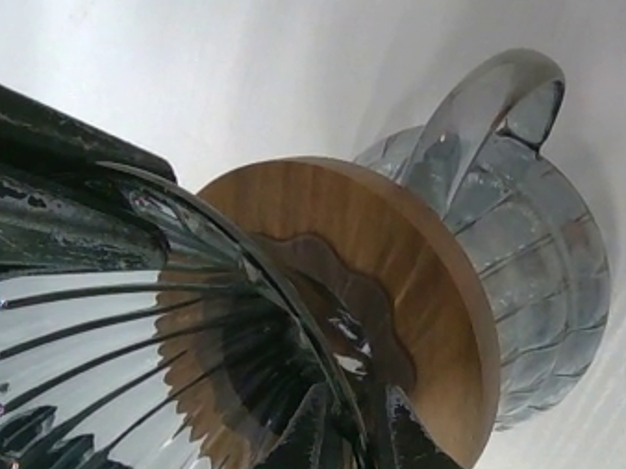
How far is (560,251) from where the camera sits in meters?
0.22

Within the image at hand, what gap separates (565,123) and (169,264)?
0.14 meters

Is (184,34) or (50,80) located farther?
(50,80)

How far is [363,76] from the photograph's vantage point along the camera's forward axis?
0.910 ft

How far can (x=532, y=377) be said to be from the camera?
0.21 m

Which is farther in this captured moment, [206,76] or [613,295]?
[206,76]

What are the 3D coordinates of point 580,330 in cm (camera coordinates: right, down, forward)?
(8.7, 3.1, 22.8)

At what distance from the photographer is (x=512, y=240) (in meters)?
0.21

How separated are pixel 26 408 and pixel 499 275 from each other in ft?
0.42

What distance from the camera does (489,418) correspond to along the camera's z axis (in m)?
0.16

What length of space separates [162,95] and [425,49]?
5.15 inches

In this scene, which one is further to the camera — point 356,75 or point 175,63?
point 175,63

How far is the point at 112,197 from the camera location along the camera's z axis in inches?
5.27

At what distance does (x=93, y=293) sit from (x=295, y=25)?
0.15 meters

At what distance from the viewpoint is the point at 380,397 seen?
129 mm

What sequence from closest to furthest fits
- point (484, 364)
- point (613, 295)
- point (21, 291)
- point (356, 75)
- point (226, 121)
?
point (484, 364) < point (21, 291) < point (613, 295) < point (356, 75) < point (226, 121)

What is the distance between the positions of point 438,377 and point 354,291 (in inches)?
1.06

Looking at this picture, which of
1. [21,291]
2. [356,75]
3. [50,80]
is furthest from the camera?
[50,80]

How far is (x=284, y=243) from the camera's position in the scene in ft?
0.57

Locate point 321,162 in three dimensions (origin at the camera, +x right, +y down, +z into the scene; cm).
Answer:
(0.2, -1.6, 17.2)

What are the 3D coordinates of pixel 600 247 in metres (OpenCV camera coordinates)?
(0.095, 0.004, 0.234)

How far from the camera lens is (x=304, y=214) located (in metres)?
0.17

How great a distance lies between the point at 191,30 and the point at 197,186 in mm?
66
